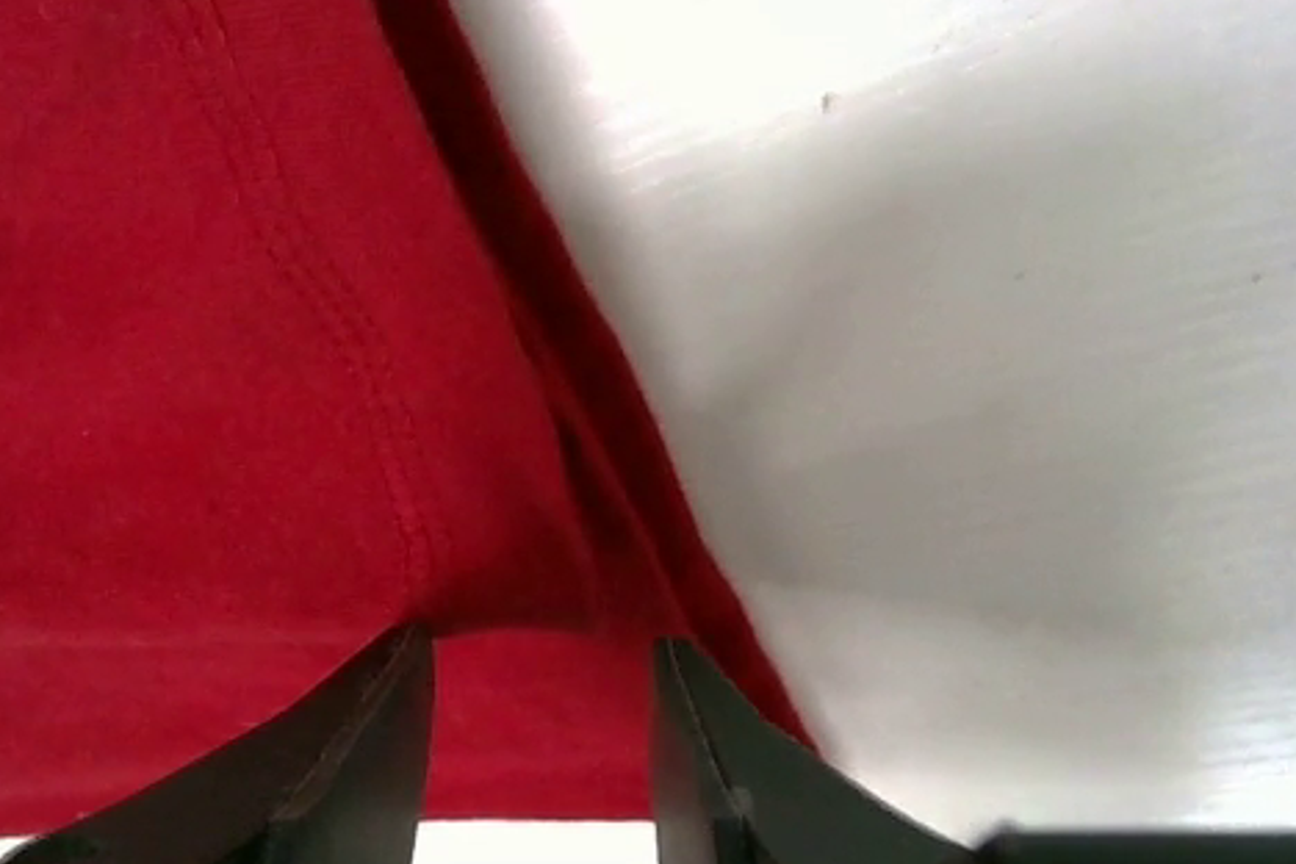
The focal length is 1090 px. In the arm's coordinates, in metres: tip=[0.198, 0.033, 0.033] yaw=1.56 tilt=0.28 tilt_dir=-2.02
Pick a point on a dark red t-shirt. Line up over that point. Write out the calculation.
Dark red t-shirt: pixel (29, 275)
Where the gripper would land: (564, 586)
Gap right in the picture ≈ -0.071 m
Gap up in the picture ≈ 0.042 m
Picture right, in the arm's axes = (cos(yaw), sin(yaw)) = (cos(1.56), sin(1.56)) = (0.011, 1.000)
Picture up, in the arm's axes = (-sin(yaw), cos(yaw)) = (-1.000, 0.011)
Move = gap right * picture right + gap up * picture up = -0.071 * (0.011, 1.000) + 0.042 * (-1.000, 0.011) = (-0.043, -0.071) m
New position = tip + move = (0.198, 0.033) + (-0.043, -0.071) = (0.155, -0.038) m
Length of the move = sqrt((-0.043)^2 + (-0.071)^2) = 0.083 m
Lined up before moving (within 0.02 m)? 0.083 >= 0.02, so no
